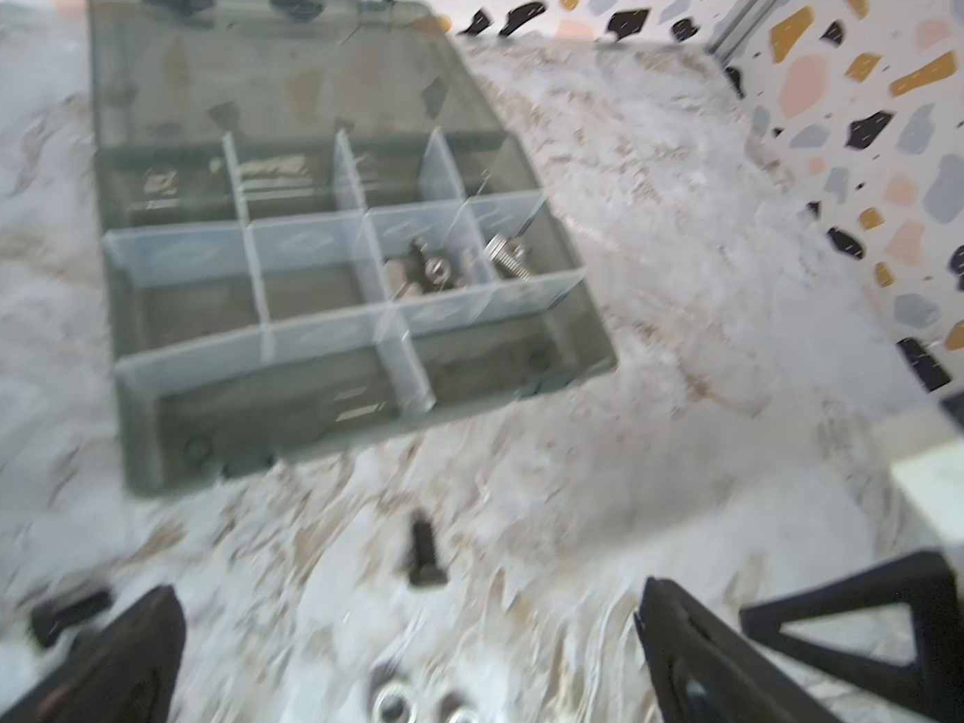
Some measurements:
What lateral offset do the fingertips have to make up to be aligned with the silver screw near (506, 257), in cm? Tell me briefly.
Looks like 7.0 centimeters to the right.

